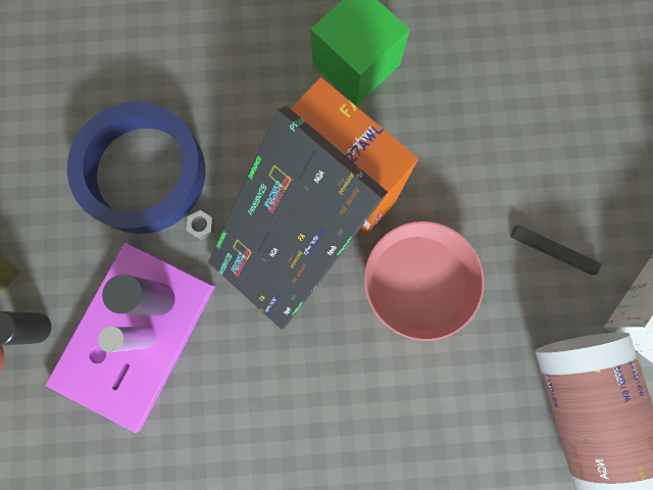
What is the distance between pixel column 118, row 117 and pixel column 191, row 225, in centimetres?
10
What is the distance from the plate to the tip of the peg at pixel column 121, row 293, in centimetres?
7
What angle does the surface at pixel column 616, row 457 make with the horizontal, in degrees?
24
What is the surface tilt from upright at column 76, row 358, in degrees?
90
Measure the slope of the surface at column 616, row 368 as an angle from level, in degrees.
6
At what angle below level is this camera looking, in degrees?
81
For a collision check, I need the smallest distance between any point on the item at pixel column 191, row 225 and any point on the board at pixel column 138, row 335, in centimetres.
3
